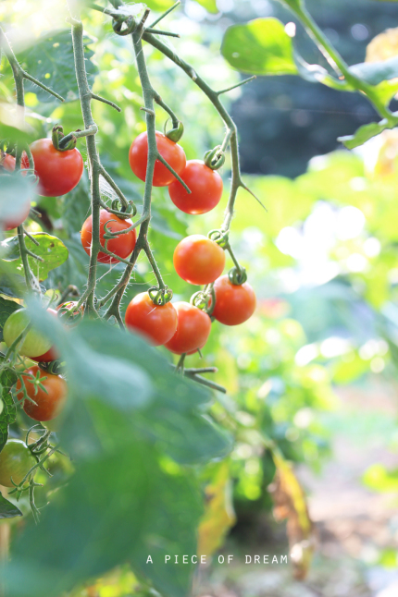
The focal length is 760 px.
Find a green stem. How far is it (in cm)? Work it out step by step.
Location: (90, 152)
Edge pixels: (70, 0), (95, 310)
Size in pixels = √((95 - 70)² + (310 - 0)²) = 311 px
Physical size ≈ 13.4 cm
Distance from the camera = focal length × physical size / size in pixels = 760 × 13.4 / 311 = 32.7 cm
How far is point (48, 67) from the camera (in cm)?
43.4
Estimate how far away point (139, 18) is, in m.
0.354
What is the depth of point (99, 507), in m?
0.216
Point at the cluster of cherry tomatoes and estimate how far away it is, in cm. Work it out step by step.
Location: (187, 257)
Edge pixels: (172, 140), (194, 351)
Size in pixels = √((194 - 172)² + (351 - 140)²) = 212 px
Physical size ≈ 10.7 cm
Distance from the camera = focal length × physical size / size in pixels = 760 × 10.7 / 212 = 38.4 cm
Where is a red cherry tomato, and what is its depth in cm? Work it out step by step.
Location: (55, 168)
Edge pixels: (39, 139), (68, 191)
Size in pixels = √((68 - 39)² + (191 - 139)²) = 60 px
Physical size ≈ 2.8 cm
Distance from the camera = focal length × physical size / size in pixels = 760 × 2.8 / 60 = 35.5 cm
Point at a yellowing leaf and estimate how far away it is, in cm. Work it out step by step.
Location: (292, 514)
Edge pixels: (278, 451), (305, 576)
Size in pixels = √((305 - 278)² + (576 - 451)²) = 128 px
Physical size ≈ 14.0 cm
Distance from the camera = focal length × physical size / size in pixels = 760 × 14.0 / 128 = 83.1 cm
